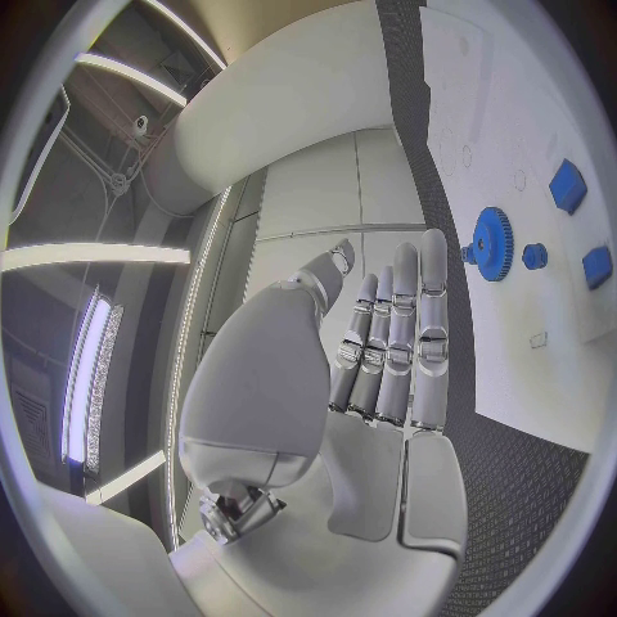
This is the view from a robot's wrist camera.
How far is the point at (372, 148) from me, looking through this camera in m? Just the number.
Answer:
1.11
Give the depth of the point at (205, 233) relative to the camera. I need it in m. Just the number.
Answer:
1.36
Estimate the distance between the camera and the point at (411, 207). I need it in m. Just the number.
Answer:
0.93
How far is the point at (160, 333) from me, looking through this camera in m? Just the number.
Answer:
1.28
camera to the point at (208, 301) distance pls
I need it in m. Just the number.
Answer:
1.66
